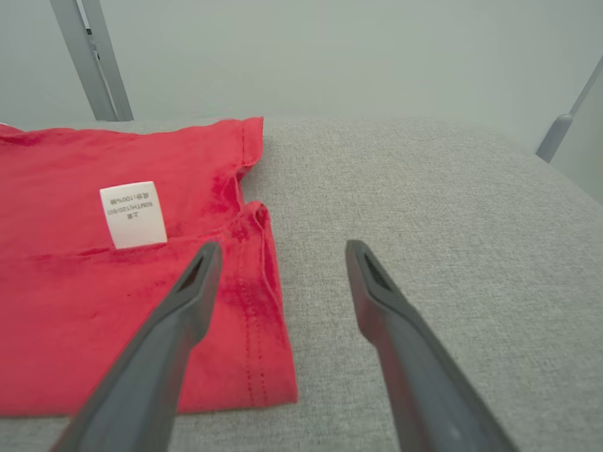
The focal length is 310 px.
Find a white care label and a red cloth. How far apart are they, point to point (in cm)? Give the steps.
White care label: at (130, 200), depth ≈ 15.6 cm
Red cloth: at (11, 303), depth ≈ 14.6 cm
Difference across the image ≈ 7.3 cm
Depth difference = 15.6 − 14.6 = 1.0 cm
Straight-line distance = √(difference across the image² + depth difference²) = √(7.3² + 1.0²) = 7.4 cm
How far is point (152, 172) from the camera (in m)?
0.232
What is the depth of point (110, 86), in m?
0.597
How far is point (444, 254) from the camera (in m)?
0.187
